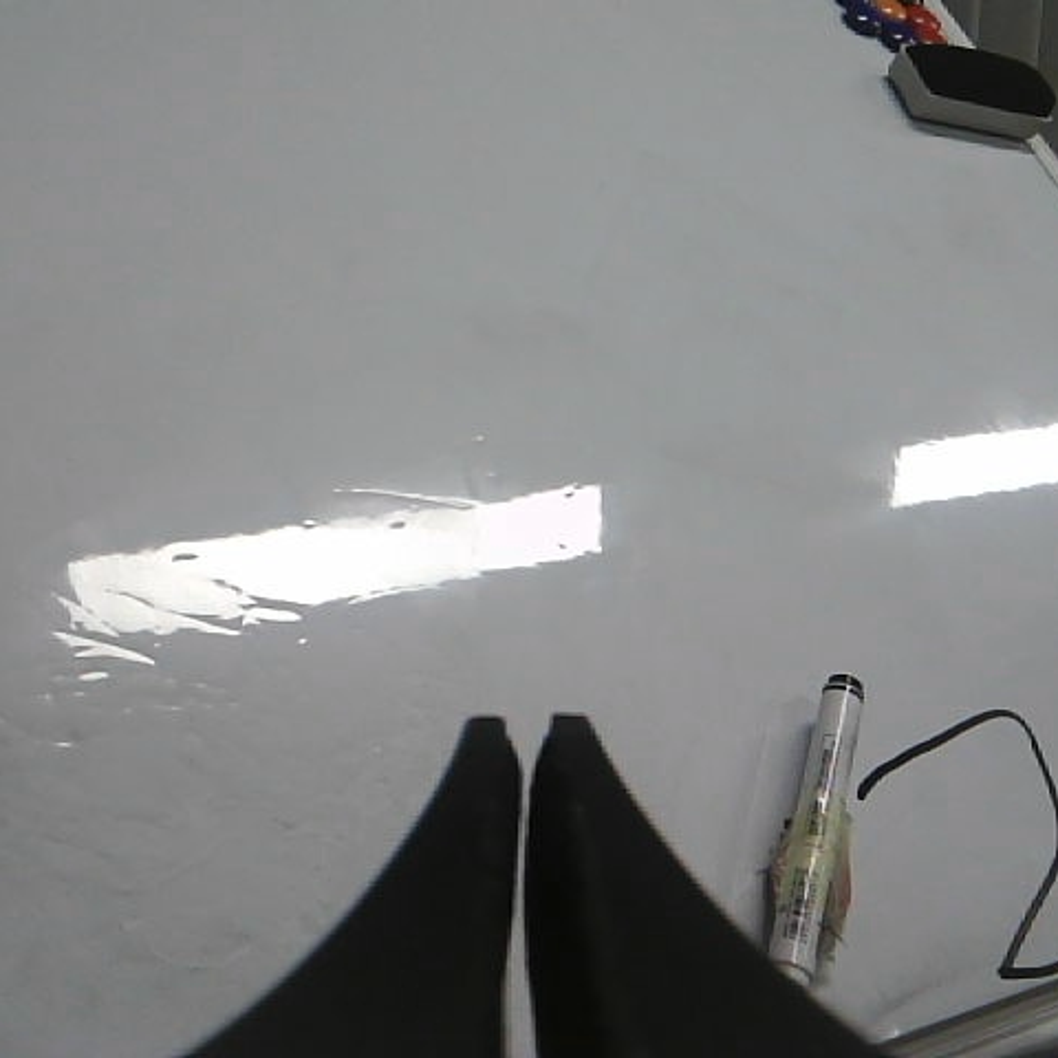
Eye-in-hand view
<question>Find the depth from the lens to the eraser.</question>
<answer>71.4 centimeters</answer>
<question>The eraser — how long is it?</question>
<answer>12.1 centimeters</answer>
